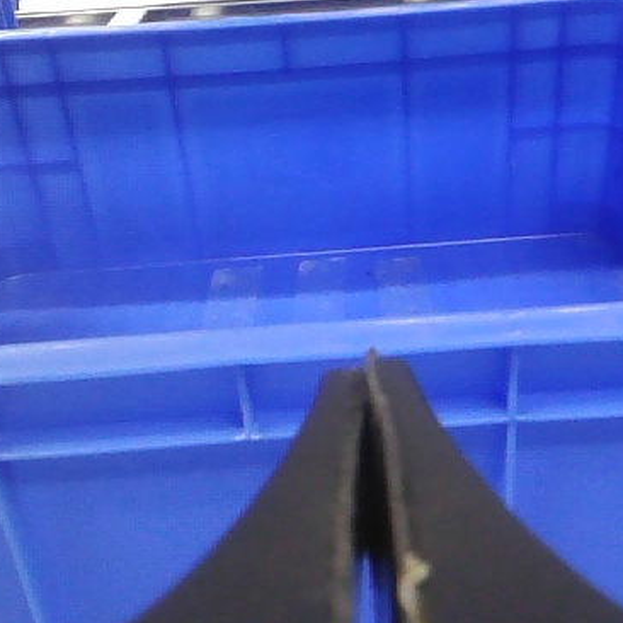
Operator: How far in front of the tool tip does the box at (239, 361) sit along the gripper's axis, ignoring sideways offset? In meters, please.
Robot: About 0.079 meters
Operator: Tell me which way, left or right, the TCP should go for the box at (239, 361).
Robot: Left
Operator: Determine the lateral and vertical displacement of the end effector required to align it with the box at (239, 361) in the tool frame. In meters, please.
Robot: Left by 0.030 meters, down by 0.038 meters
